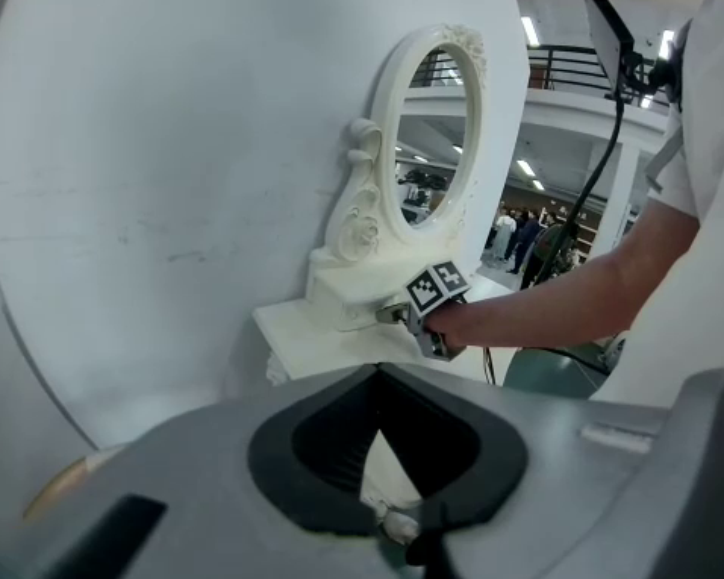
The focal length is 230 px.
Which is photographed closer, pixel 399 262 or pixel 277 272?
pixel 277 272

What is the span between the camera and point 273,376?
0.530m

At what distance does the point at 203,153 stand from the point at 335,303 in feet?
1.236

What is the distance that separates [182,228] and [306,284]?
30.2cm

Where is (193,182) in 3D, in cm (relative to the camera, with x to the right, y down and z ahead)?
(-29.0, -17.3, 31.1)

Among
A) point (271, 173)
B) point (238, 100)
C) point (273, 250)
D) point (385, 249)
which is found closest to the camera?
point (238, 100)

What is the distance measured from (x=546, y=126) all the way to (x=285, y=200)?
11.507 feet

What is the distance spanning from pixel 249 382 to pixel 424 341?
50.0 centimetres

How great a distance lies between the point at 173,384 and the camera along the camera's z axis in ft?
1.484

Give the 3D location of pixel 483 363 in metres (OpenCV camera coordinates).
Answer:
(0.290, 0.182, 0.507)

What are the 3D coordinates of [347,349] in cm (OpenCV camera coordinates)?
(-2.9, 12.1, 46.0)

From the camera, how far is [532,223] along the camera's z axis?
3499 millimetres

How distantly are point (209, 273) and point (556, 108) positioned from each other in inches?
148.39

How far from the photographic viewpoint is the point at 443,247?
0.892 m

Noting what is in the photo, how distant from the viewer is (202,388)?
0.508 meters

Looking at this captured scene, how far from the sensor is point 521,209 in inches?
161.94

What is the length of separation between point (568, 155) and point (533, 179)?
55.29 inches

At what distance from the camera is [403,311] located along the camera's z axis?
41.8cm

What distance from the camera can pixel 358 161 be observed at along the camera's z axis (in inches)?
17.81

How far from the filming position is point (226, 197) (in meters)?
0.361

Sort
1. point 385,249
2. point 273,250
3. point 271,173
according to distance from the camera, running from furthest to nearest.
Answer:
point 385,249, point 273,250, point 271,173

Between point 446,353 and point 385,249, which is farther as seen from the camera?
point 385,249
